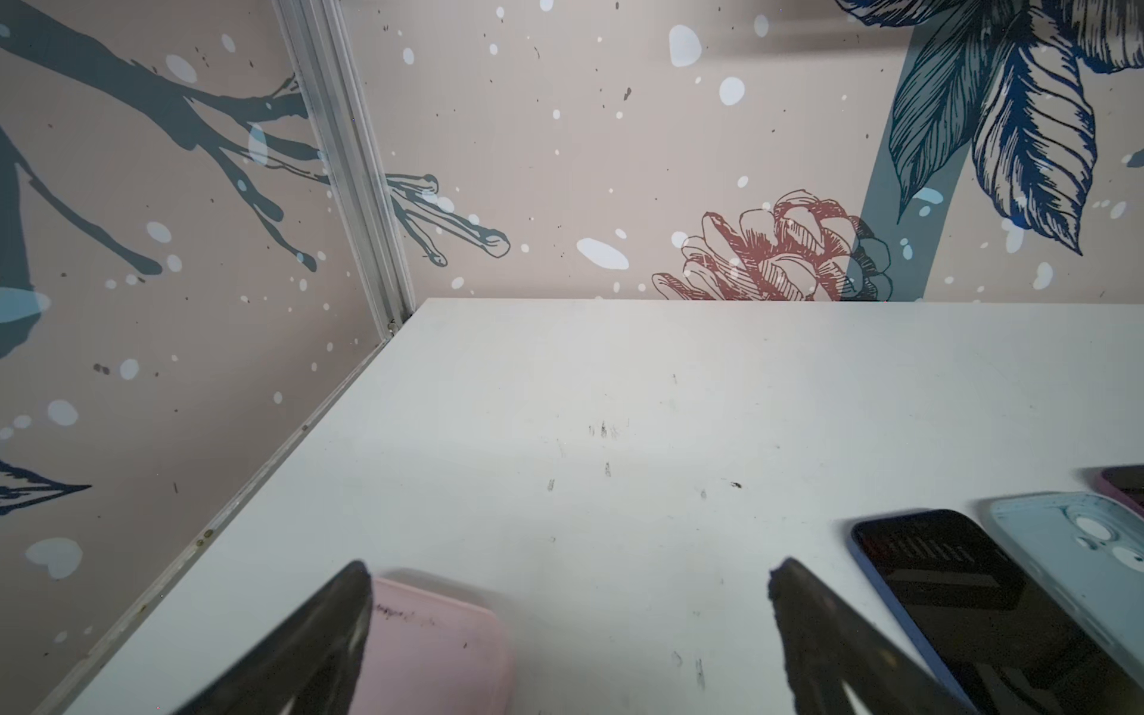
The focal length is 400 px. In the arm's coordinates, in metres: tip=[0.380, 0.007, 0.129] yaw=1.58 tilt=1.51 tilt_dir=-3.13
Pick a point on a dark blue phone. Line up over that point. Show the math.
Dark blue phone: pixel (995, 636)
Where the gripper would land: below the picture
Error right in the picture ≈ 0.189 m
Error up in the picture ≈ 0.041 m
Picture right, in the arm's axes = (cos(yaw), sin(yaw)) = (cos(1.58), sin(1.58)) = (-0.009, 1.000)
Picture up, in the arm's axes = (-sin(yaw), cos(yaw)) = (-1.000, -0.009)
Move = error right × picture right + error up × picture up = 0.189 × (-0.009, 1.000) + 0.041 × (-1.000, -0.009) = (-0.043, 0.189) m
Goal = tip + move = (0.380, 0.007) + (-0.043, 0.189) = (0.337, 0.196) m
Distance to move = √((-0.043)² + 0.189²) = 0.194 m
Lined up before moving (within 0.02 m)? 0.194 ≥ 0.02, so no
